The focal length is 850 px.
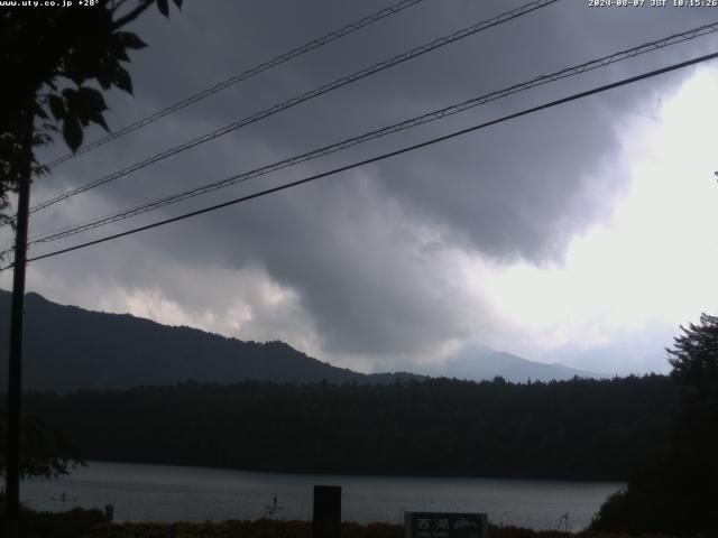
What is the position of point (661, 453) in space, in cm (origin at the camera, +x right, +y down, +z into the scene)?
(1717, 1048, 4806)

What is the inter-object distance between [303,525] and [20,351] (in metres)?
7.76

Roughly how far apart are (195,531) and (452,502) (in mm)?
50095

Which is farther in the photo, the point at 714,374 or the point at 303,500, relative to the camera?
the point at 303,500

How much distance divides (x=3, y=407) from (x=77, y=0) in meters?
26.3

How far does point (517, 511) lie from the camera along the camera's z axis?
2350 inches

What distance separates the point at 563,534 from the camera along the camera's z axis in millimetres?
18828

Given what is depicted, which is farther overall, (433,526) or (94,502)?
(94,502)

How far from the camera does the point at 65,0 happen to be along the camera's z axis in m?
4.52

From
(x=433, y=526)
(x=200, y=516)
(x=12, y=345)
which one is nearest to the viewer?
(x=433, y=526)

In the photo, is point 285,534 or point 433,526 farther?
point 285,534

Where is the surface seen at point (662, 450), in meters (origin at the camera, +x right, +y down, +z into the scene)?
(17.94, 10.71, 50.03)

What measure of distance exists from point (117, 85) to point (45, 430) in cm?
2132

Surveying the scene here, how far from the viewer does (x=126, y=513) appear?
48.6m

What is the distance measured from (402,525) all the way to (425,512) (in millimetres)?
7979

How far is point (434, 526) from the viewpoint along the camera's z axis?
543 inches

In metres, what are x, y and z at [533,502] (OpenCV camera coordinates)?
(14.78, 19.81, 71.69)

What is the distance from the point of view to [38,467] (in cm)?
2411

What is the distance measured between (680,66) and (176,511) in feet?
150

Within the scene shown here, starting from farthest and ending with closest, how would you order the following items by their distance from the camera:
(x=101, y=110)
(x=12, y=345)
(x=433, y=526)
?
1. (x=12, y=345)
2. (x=433, y=526)
3. (x=101, y=110)

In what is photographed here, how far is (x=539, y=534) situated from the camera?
19031mm

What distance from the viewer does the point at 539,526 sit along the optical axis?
4612cm

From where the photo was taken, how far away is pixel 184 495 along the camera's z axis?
2692 inches
